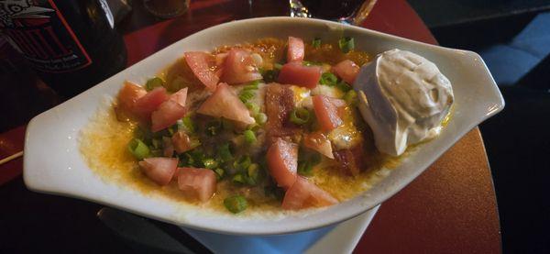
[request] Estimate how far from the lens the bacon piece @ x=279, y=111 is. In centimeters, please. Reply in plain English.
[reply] The scene depth at the bacon piece @ x=279, y=111 is 29.9 cm.
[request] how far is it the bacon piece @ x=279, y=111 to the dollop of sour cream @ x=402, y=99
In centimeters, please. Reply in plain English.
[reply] The real-world distance between the bacon piece @ x=279, y=111 and the dollop of sour cream @ x=402, y=99 is approximately 7.3 cm.
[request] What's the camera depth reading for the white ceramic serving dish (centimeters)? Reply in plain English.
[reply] The camera's distance to the white ceramic serving dish comes out to 28.6 cm.
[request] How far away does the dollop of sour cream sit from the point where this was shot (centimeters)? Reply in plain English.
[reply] The scene depth at the dollop of sour cream is 28.0 cm.
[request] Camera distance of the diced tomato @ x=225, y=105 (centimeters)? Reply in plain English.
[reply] In camera coordinates, the diced tomato @ x=225, y=105 has a depth of 29.0 cm.
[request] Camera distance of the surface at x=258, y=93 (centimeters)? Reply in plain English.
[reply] Measured from the camera, the surface at x=258, y=93 is 30.9 cm away.
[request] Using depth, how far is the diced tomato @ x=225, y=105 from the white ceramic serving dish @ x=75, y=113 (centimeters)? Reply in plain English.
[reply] The straight-line distance between the diced tomato @ x=225, y=105 and the white ceramic serving dish @ x=75, y=113 is 8.7 cm.
